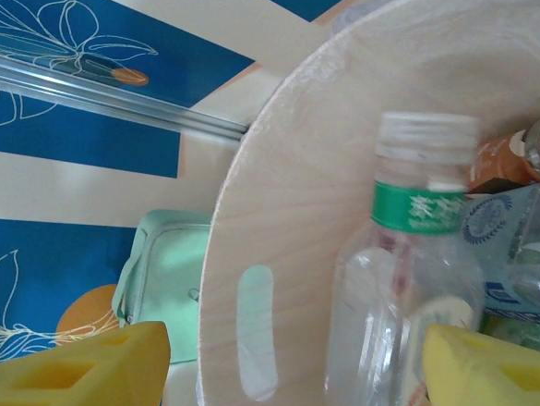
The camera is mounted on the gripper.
Of the green label at column 410, row 210 and the bin at column 498, row 55, the object closer to the gripper's fingertips is the green label.
Looking at the blue label at column 486, row 218, you'd find the gripper off to the left in this shot.
Toward the blue label at column 486, row 218, the bin at column 498, row 55 must move in the image in this vertical direction: down.
